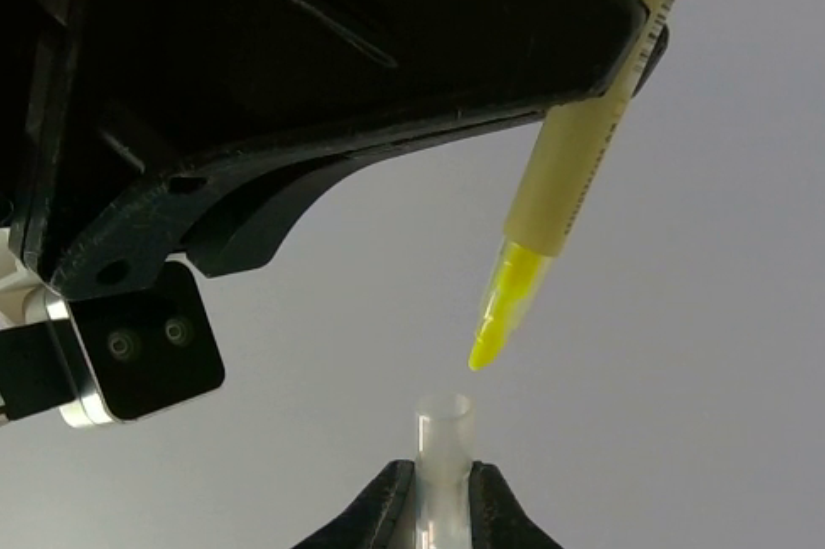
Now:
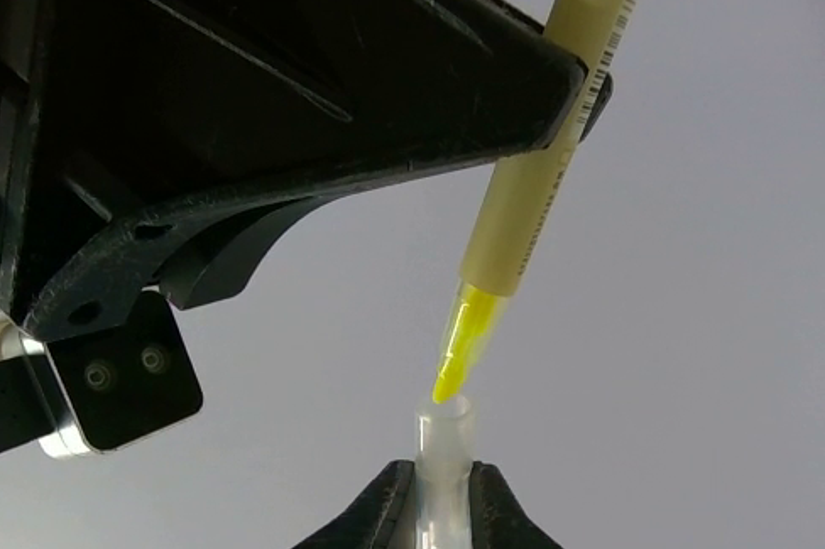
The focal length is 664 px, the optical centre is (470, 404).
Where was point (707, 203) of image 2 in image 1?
[761, 183]
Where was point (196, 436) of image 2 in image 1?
[232, 418]
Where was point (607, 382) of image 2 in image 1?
[651, 370]
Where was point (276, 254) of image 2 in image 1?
[315, 235]
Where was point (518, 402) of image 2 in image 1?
[557, 390]
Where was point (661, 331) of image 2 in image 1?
[709, 318]
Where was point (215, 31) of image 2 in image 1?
moved
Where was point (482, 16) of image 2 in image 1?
moved
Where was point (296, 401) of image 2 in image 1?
[332, 383]
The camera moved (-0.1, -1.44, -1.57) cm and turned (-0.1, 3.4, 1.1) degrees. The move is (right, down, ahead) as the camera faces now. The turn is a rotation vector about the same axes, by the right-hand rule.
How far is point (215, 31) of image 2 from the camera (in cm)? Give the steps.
In image 1: it moved, so can't triangulate
Estimated depth ≈ 10.6 cm
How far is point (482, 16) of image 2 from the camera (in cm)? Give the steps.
In image 1: it moved, so can't triangulate
Estimated depth ≈ 9.2 cm
